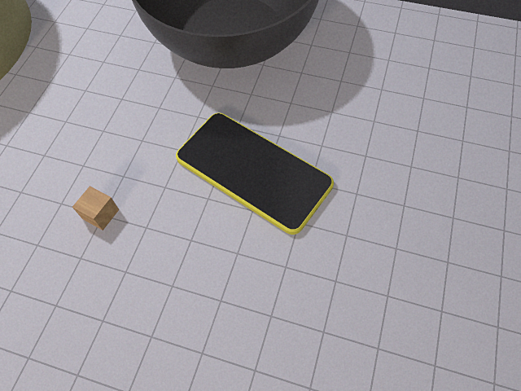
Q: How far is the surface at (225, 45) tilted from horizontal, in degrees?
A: 86 degrees.
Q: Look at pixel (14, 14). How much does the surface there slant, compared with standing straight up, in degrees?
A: 2 degrees.
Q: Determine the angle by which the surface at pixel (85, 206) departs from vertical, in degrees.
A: 90 degrees.
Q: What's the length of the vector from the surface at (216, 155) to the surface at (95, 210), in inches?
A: 5 inches.
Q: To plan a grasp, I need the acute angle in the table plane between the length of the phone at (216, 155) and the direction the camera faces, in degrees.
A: 51 degrees.
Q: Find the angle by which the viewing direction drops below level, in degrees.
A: 61 degrees.
